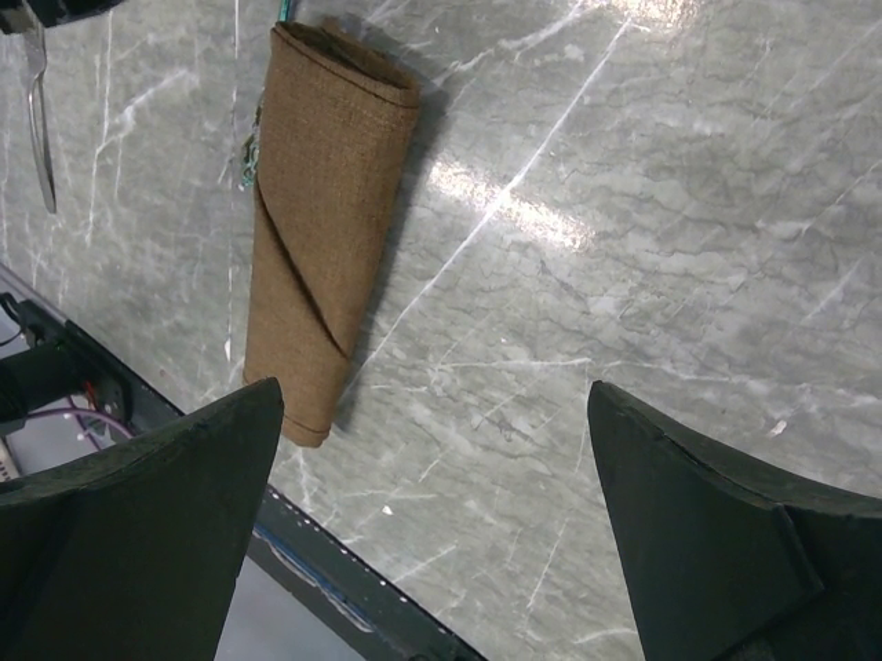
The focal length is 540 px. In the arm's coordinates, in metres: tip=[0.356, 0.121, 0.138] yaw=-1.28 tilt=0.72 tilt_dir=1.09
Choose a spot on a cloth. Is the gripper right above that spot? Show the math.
Cloth: at (341, 109)
Spot straight below the gripper: (590, 277)
Gap right in the image ~ -0.111 m
Gap up in the image ~ 0.072 m
Image right, in the arm's axes = (cos(yaw), sin(yaw)) = (cos(-1.28), sin(-1.28)) = (0.287, -0.958)
Image up, in the arm's axes = (-sin(yaw), cos(yaw)) = (0.958, 0.287)
Move = gap right * image right + gap up * image up = -0.111 * (0.287, -0.958) + 0.072 * (0.958, 0.287) = (0.037, 0.127) m
Target = tip + move = (0.356, 0.121) + (0.037, 0.127) = (0.393, 0.248) m
Distance to move = sqrt(0.037**2 + 0.127**2) = 0.132 m
Lined up (within 0.02 m)? 0.132 >= 0.02, so no
